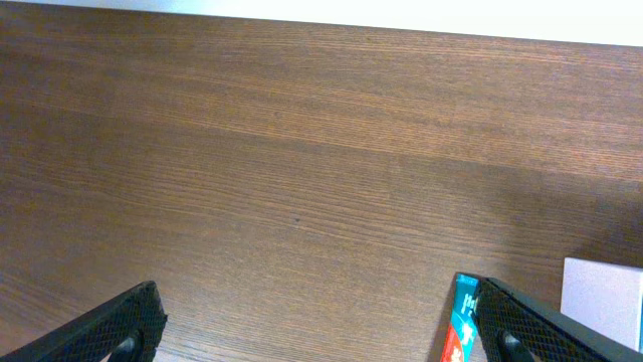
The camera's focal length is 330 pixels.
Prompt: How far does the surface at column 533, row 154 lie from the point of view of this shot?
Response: Around 34.8 cm.

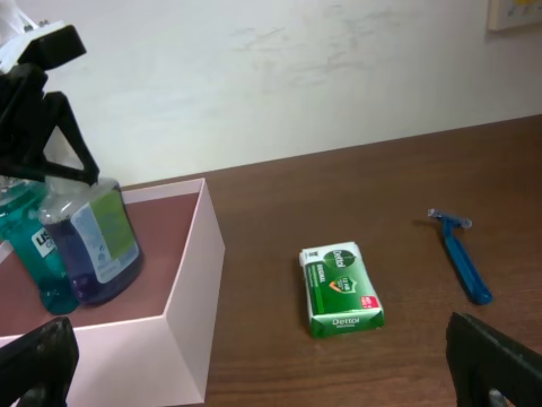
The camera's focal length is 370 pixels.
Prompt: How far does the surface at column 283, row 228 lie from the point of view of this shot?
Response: Around 44.4 cm.

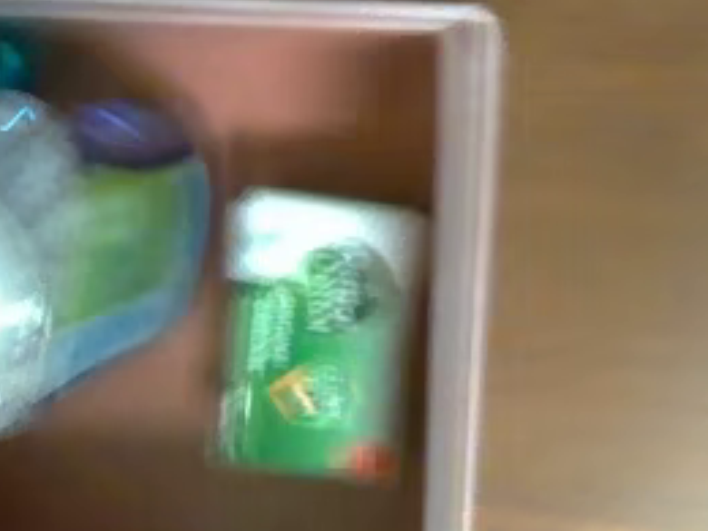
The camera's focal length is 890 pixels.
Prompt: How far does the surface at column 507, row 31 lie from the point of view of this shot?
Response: Around 27.5 cm.

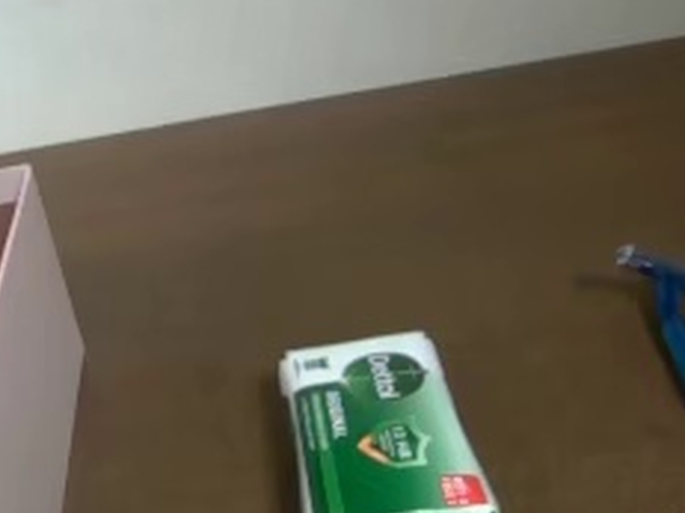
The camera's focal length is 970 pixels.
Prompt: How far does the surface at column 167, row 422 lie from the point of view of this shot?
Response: Around 37.3 cm.

